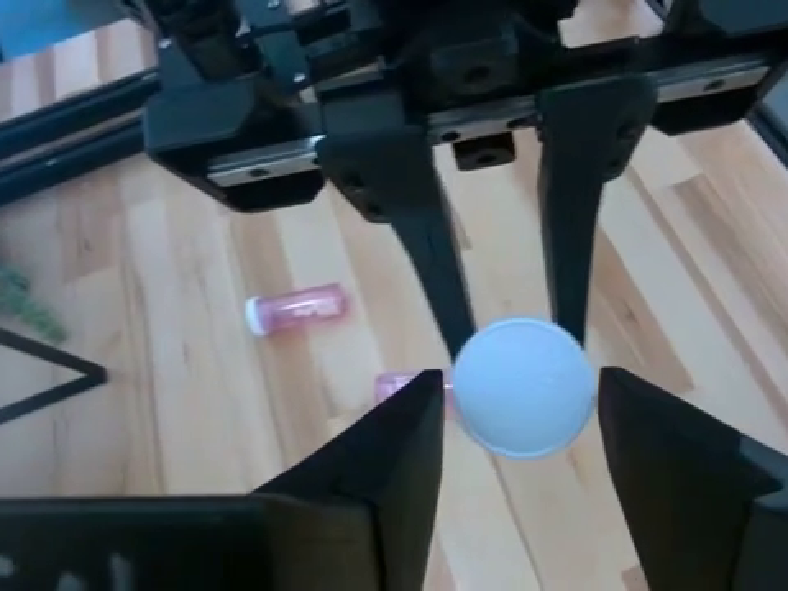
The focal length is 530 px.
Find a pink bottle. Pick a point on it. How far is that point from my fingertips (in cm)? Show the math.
Where the fingertips would meet: pixel (521, 393), depth ≈ 11.0 cm
Pink bottle: pixel (278, 312), depth ≈ 36.2 cm
Forward = object depth - fingertip depth = 36.2 - 11.0 = 25.2 cm
Right of the fingertips ≈ -14.2 cm
Down from the fingertips ≈ -1.1 cm
Straight-line distance = √(forward² + right² + down²) = √(25.2² + (-14.2)² + (-1.1)²) = 28.9 cm
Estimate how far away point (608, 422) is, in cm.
9.9
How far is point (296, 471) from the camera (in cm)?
6.5
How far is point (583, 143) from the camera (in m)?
0.14
